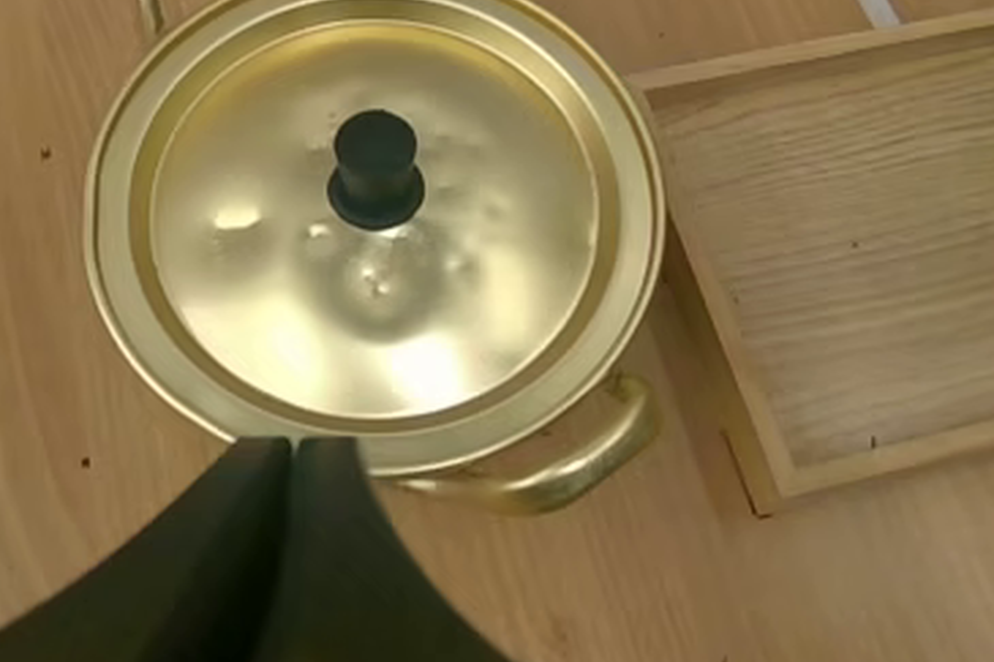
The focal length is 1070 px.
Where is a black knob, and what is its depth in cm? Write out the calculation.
Location: (379, 172)
Endpoints: (375, 110), (375, 230)
Size in the image = 230 − 110 = 120 px
Real size ≈ 3.5 cm
Depth = focal length × real size ÷ size in the image = 1070 × 3.5 ÷ 120 = 31.2 cm
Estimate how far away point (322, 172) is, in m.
0.312
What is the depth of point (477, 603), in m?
0.328
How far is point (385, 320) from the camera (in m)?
0.296
